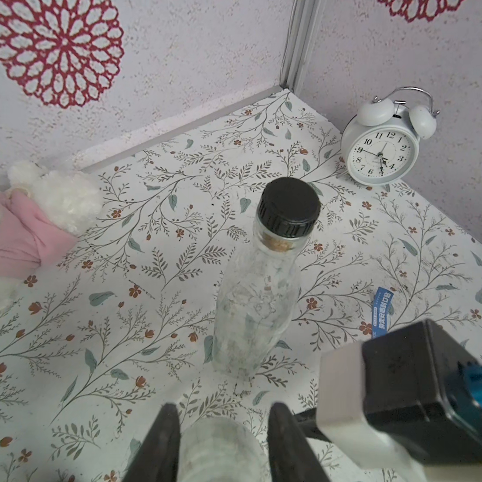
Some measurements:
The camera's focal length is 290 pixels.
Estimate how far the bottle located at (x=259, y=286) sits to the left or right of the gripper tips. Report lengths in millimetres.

right 19 millimetres

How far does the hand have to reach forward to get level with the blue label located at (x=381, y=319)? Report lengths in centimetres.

about 24.8 centimetres

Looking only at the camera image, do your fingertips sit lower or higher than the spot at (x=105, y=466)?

higher

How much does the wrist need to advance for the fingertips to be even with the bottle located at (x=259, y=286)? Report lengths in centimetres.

about 9.4 centimetres

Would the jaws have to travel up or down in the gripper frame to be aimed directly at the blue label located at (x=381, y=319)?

down

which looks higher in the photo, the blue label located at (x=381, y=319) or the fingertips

the blue label located at (x=381, y=319)

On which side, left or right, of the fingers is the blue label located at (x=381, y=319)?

right

